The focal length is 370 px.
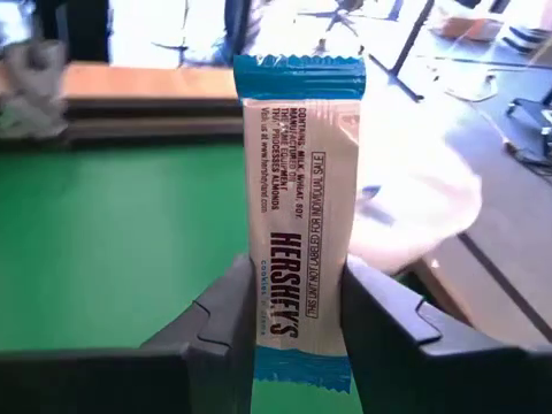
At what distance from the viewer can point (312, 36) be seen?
3125 millimetres

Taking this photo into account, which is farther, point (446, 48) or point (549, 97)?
point (446, 48)

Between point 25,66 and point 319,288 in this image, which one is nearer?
point 319,288

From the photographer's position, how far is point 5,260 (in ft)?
0.876

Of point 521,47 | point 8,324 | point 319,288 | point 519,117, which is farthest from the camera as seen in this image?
point 521,47

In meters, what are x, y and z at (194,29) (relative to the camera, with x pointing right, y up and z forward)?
(-0.557, 1.219, 2.544)

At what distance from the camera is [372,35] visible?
3528mm

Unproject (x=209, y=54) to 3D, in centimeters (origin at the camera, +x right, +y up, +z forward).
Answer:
(-41.8, 96.1, 234.4)

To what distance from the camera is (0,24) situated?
0.308 meters

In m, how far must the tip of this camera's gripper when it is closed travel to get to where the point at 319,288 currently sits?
0.009

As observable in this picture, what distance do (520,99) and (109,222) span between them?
3704mm

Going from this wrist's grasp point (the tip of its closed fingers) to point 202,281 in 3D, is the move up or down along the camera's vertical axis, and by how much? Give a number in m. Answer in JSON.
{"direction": "down", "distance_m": 0.041}

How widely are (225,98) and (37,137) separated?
21.5 centimetres

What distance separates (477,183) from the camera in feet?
0.936

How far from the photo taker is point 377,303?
0.075 m

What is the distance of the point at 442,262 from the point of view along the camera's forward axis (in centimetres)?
168.3

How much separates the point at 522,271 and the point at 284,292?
205.2 cm

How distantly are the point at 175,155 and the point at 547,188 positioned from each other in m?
2.755

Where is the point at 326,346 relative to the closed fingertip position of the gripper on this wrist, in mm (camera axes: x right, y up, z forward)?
(6, -21, -3)

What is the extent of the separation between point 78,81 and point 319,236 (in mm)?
460

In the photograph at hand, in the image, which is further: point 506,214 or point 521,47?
point 521,47

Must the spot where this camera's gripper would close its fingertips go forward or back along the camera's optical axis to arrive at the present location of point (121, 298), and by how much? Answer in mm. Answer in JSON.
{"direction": "forward", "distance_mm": 160}

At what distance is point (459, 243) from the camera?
1.810m

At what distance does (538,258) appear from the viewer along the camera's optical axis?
1.874 metres

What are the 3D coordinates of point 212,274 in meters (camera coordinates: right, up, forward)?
(-0.052, -0.055, 0.305)

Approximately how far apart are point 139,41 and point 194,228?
236.9 cm

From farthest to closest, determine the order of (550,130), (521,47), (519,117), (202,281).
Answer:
(521,47) → (519,117) → (550,130) → (202,281)
